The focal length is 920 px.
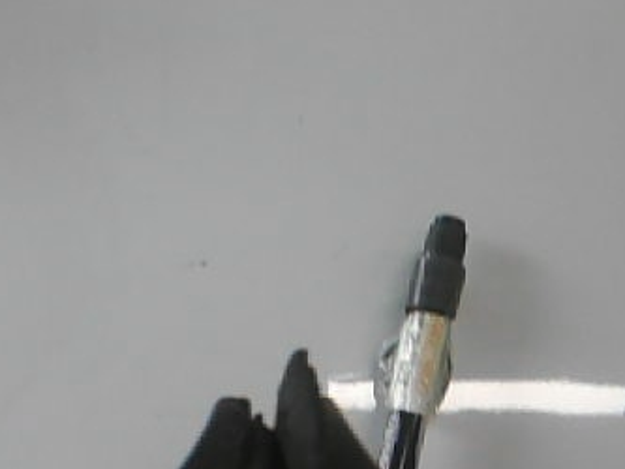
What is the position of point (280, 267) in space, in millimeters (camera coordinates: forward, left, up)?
(383, 13, -14)

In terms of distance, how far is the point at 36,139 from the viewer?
1.278 feet

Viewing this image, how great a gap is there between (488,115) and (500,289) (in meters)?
0.077

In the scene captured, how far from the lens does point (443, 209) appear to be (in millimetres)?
394

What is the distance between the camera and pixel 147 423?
0.364 metres

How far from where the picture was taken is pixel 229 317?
14.82 inches

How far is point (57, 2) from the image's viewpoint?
0.405 metres

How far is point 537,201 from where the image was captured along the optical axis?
0.397m

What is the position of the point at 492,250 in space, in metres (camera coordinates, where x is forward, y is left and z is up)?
(0.391, -0.076, -0.007)

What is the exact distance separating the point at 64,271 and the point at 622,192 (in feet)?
0.780

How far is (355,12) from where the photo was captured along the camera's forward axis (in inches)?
16.28

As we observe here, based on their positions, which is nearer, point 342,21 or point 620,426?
point 620,426

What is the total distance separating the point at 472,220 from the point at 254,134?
0.328ft

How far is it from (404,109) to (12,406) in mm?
205

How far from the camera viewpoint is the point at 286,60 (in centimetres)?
40.6

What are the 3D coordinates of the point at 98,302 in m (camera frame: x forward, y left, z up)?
(0.374, 0.088, -0.028)

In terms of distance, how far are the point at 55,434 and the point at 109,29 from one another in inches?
6.90

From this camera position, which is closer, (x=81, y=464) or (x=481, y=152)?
(x=81, y=464)

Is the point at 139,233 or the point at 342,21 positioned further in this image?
the point at 342,21

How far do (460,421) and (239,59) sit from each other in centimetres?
18.1

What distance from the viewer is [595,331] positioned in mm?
384
